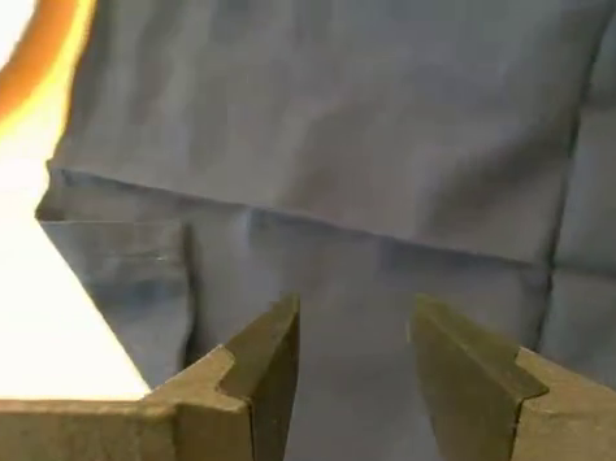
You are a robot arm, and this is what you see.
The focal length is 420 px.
Prompt: Before approaching the cloth at (456,149), how far must I move horizontally and vertically to be lined up? Round it. Write numbers in words.
Response: right: five centimetres; up: three centimetres

Prompt: If the end effector travels 20 centimetres straight along where it's pointed, does it stop short of the cloth at (456,149)? Answer yes or no.
Response: no

